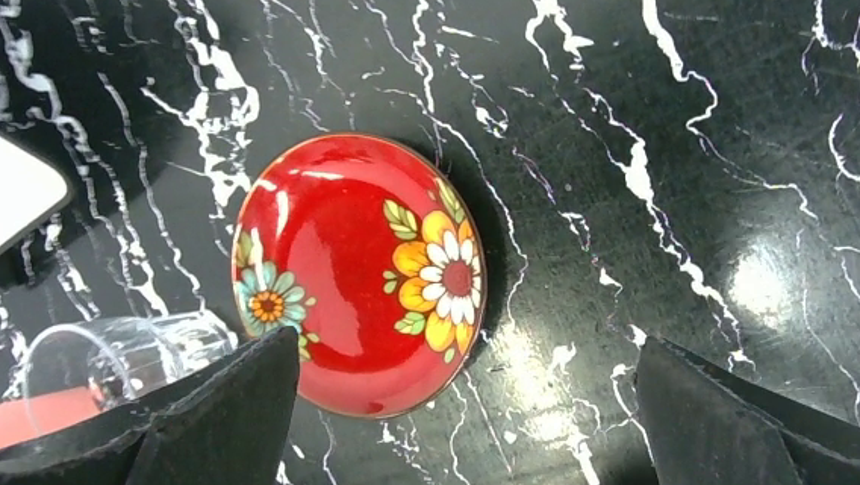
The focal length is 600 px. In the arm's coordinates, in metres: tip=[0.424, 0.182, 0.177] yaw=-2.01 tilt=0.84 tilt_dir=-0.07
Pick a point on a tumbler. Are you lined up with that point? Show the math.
Tumbler: at (115, 356)
Going straight down, the gripper lands at: (587, 279)
Offset right in the picture ≈ -0.220 m
Offset up in the picture ≈ -0.036 m
Picture right, in the arm's axes = (cos(yaw), sin(yaw)) = (cos(-2.01), sin(-2.01)) = (-0.425, -0.905)
Picture up, in the arm's axes = (-sin(yaw), cos(yaw)) = (0.905, -0.425)
Move = offset right * picture right + offset up * picture up = -0.220 * (-0.425, -0.905) + (-0.036) * (0.905, -0.425) = (0.061, 0.214) m
New position = tip + move = (0.424, 0.182) + (0.061, 0.214) = (0.485, 0.396) m
Length of the move = sqrt(0.061^2 + 0.214^2) = 0.223 m
Lined up (within 0.02 m)? 0.223 >= 0.02, so no
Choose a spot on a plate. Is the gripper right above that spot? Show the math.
Plate: at (358, 293)
Going straight down, the gripper lands at: (587, 279)
Offset right in the picture ≈ -0.128 m
Offset up in the picture ≈ -0.010 m
Picture right, in the arm's axes = (cos(yaw), sin(yaw)) = (cos(-2.01), sin(-2.01)) = (-0.425, -0.905)
Picture up, in the arm's axes = (-sin(yaw), cos(yaw)) = (0.905, -0.425)
Move = offset right * picture right + offset up * picture up = -0.128 * (-0.425, -0.905) + (-0.010) * (0.905, -0.425) = (0.045, 0.120) m
New position = tip + move = (0.424, 0.182) + (0.045, 0.120) = (0.469, 0.302) m
Length of the move = sqrt(0.045^2 + 0.120^2) = 0.128 m
Lined up (within 0.02 m)? 0.128 >= 0.02, so no
